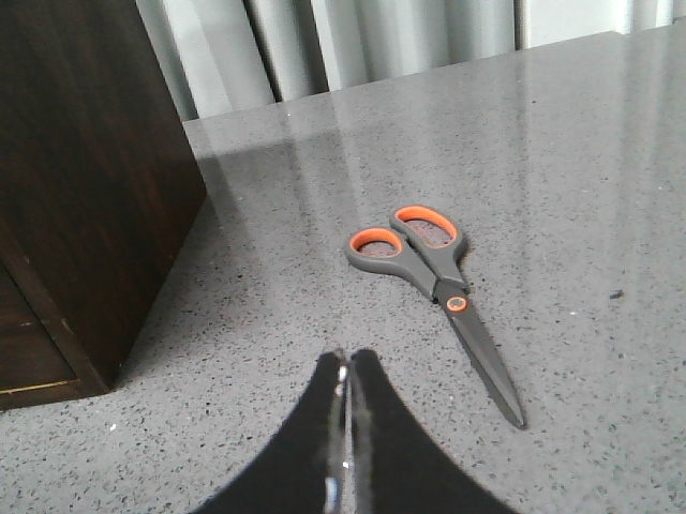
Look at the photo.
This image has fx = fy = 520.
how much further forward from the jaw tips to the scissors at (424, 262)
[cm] 21.7 centimeters
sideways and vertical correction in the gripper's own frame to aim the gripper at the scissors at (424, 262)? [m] Right: 0.053 meters and down: 0.059 meters
